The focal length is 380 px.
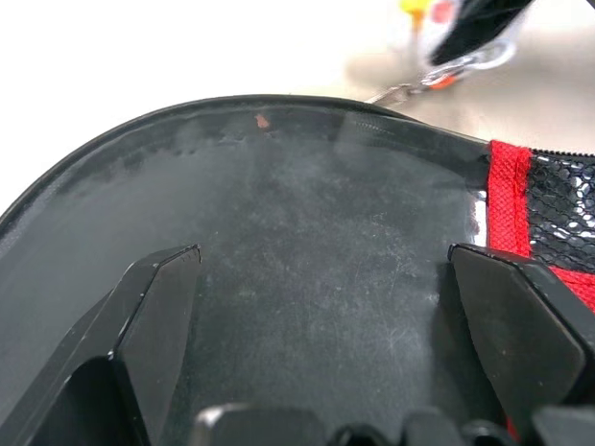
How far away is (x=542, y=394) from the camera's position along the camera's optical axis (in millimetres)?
68

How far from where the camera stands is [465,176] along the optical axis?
12.2cm

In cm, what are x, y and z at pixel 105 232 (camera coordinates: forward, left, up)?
(11.6, 5.9, -0.3)

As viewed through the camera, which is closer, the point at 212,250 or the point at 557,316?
the point at 557,316

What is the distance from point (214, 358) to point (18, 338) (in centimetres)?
5.1

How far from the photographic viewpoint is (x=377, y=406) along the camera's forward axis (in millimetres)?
88

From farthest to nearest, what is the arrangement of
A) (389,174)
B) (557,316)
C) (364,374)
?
(389,174) > (364,374) > (557,316)

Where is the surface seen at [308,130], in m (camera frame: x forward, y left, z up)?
(0.139, -0.004, 0.034)

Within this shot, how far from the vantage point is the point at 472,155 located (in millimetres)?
123

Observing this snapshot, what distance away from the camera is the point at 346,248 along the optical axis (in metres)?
0.110

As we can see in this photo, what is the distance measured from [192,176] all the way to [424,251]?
0.258 ft

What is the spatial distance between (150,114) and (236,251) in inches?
2.76

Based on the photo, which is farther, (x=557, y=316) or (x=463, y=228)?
(x=463, y=228)

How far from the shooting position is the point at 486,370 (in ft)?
0.279

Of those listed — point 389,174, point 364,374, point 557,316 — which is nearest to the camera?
point 557,316

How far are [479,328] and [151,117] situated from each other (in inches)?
5.08

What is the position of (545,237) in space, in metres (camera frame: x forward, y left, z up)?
(0.112, -0.073, -0.004)

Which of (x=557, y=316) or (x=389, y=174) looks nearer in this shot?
(x=557, y=316)

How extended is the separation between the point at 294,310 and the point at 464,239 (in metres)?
0.053

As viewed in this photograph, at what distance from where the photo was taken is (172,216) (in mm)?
120

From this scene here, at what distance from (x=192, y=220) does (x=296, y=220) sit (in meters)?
0.033

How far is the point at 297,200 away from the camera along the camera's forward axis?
4.81 inches

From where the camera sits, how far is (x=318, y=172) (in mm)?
129
